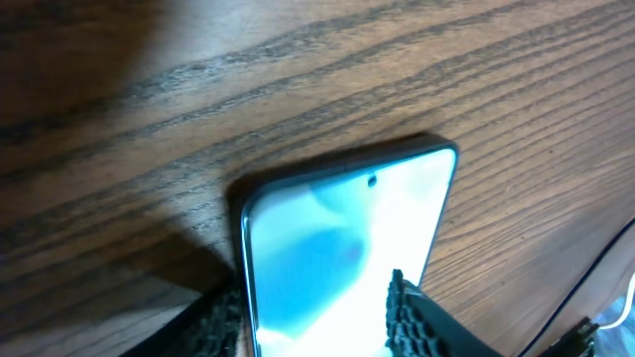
(1) How far forward along the tool axis does the phone near <335, 214> sit relative to the gripper's fingertips (cm)?
Solution: Around 0.7 centimeters
(2) How much lateral travel brings the tool tip in line with the phone near <335, 214> (cm)?
Solution: 0.6 centimeters to the right
(3) Need the vertical delta between the gripper's pointing axis and the phone near <335, 214> in tool coordinates. Answer in cm.
Solution: 2.3 centimeters up
